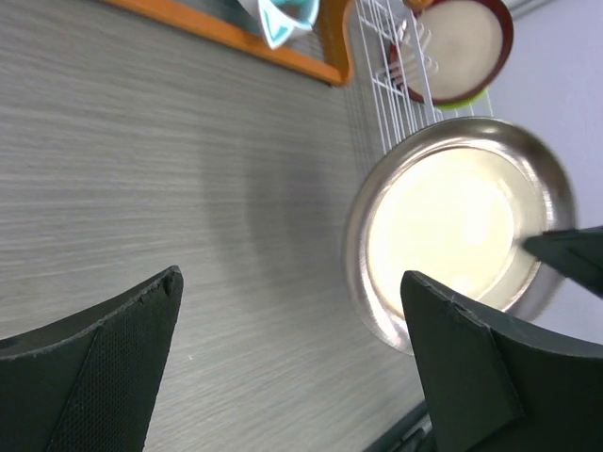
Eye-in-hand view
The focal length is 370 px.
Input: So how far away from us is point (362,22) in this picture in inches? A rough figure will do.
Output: 25
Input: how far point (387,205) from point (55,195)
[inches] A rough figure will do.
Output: 10
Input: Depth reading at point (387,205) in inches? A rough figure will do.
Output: 12
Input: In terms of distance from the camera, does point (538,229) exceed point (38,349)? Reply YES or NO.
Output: YES
